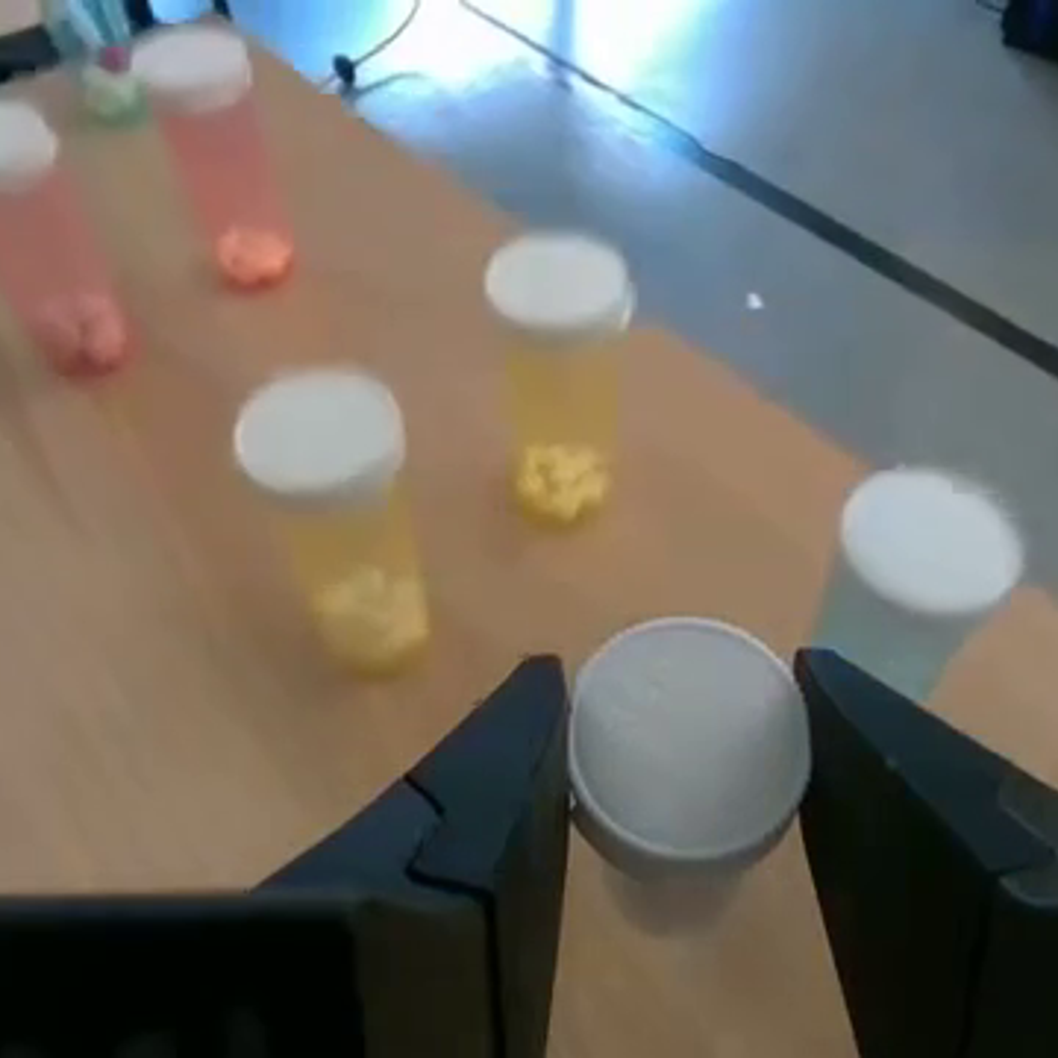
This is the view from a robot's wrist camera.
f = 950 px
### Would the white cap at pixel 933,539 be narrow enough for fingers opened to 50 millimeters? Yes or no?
yes

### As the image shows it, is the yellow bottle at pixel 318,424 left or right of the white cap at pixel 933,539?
left

